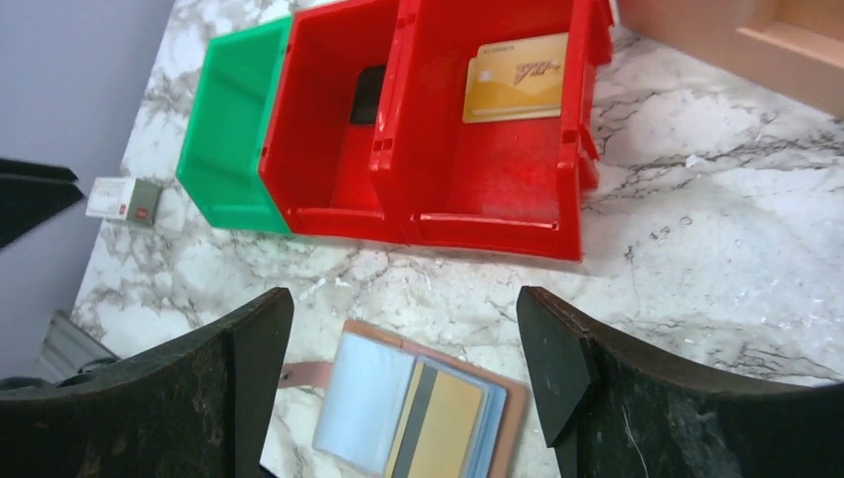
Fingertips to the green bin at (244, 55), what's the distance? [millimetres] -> The fingertips are 372 millimetres from the green bin at (244, 55).
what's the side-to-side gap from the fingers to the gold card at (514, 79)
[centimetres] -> About 7.5 centimetres right, I think.
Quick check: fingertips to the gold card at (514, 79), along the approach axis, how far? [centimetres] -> Estimated 21.3 centimetres.
